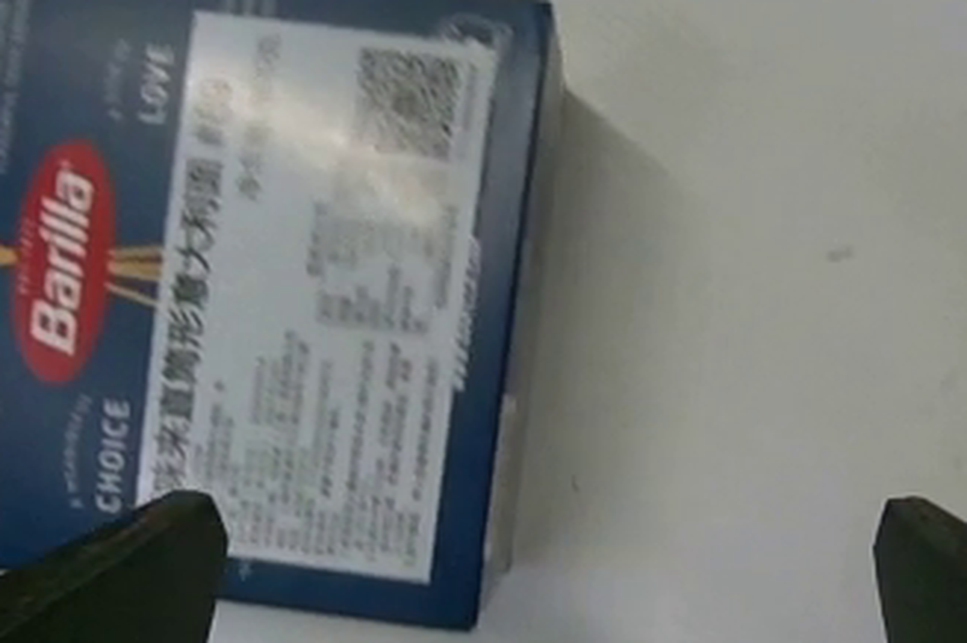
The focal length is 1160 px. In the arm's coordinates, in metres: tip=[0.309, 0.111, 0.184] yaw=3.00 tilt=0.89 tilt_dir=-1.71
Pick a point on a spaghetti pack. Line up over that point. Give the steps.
Spaghetti pack: at (28, 234)
Spot straight below the gripper: (571, 454)
Error right in the picture ≈ -0.115 m
Error up in the picture ≈ 0.050 m
Picture right, in the arm's axes = (cos(yaw), sin(yaw)) = (cos(3.00), sin(3.00)) = (-0.990, 0.141)
Picture up, in the arm's axes = (-sin(yaw), cos(yaw)) = (-0.141, -0.990)
Move = error right · picture right + error up · picture up = -0.115 · (-0.990, 0.141) + 0.050 · (-0.141, -0.990) = (0.107, -0.066) m
Goal = tip + move = (0.309, 0.111) + (0.107, -0.066) = (0.416, 0.045) m
Distance to move = √(0.107² + (-0.066)²) = 0.126 m
Lined up to begin with (within 0.02 m)? 0.126 ≥ 0.02, so no
